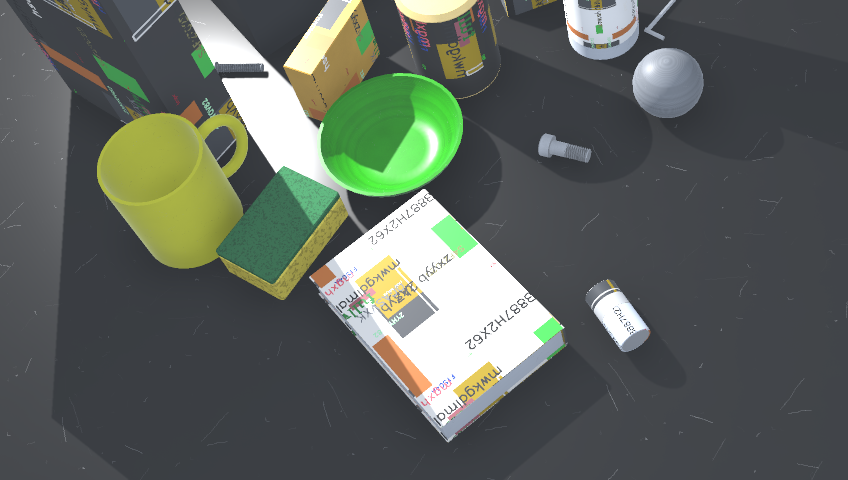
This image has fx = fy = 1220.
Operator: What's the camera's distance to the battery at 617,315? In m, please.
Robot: 0.899 meters.
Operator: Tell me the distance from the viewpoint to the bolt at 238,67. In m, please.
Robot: 1.120 meters.
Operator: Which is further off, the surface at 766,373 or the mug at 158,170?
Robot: The mug at 158,170.
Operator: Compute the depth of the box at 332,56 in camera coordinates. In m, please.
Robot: 1.035 meters.
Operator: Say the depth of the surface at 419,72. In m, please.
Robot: 1.056 meters.
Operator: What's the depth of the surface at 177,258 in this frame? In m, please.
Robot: 1.013 meters.
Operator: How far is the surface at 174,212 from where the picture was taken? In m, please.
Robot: 0.959 meters.
